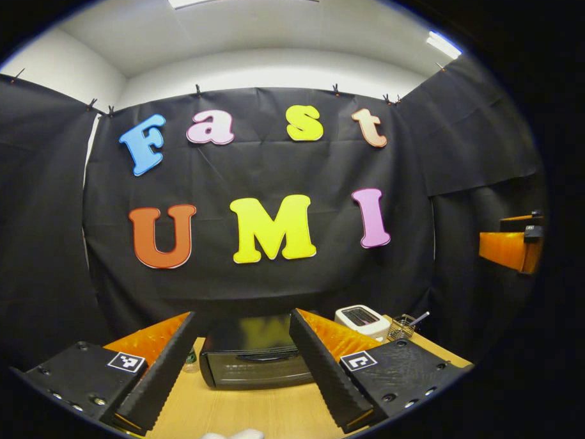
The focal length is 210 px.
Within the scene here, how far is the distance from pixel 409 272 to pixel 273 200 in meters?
0.772

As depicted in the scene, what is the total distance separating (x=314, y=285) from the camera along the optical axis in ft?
2.581

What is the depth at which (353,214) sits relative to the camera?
2.850 ft

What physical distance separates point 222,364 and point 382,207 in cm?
88.7

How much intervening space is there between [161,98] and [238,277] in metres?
1.186

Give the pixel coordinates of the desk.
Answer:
(249, 416)

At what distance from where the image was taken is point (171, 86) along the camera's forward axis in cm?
84.8

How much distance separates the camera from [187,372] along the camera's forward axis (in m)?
0.354

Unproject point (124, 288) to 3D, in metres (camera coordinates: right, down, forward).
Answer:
(-0.681, 0.337, 0.590)

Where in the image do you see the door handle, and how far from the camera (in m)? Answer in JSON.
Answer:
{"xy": [257, 357], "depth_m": 0.317}

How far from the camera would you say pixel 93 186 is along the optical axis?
56.2cm

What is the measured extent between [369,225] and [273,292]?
1.707 ft

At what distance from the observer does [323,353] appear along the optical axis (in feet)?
0.268

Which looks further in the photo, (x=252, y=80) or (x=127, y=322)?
(x=252, y=80)

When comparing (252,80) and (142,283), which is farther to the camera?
(252,80)

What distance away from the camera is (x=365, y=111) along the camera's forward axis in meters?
0.937

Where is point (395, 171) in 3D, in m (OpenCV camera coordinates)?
(0.525, -0.263, 0.902)

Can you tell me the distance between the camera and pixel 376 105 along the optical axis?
958 mm

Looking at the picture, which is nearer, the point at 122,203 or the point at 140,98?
the point at 122,203
